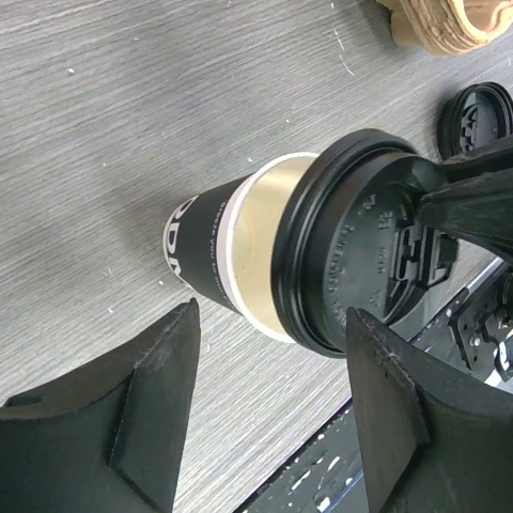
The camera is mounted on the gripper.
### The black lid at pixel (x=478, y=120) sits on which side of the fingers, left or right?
Right.

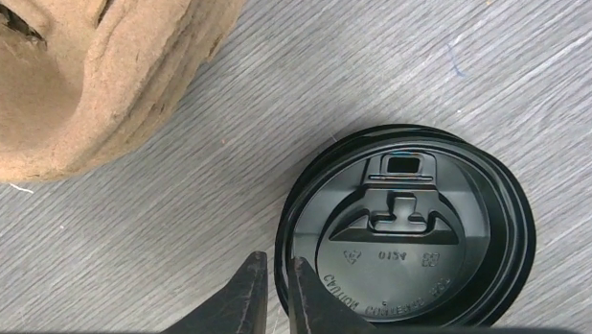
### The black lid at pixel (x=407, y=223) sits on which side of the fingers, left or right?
Right.

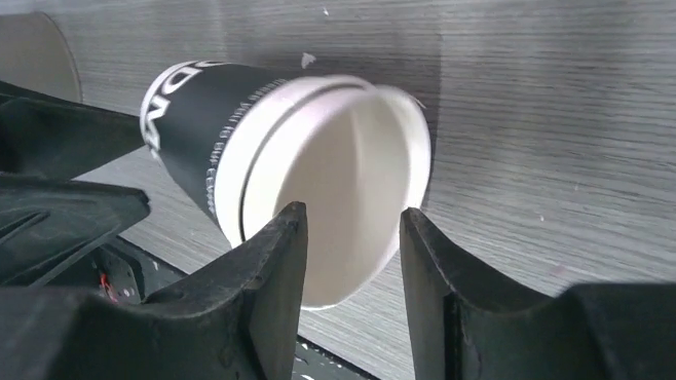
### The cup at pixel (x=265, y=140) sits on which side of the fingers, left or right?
Left.

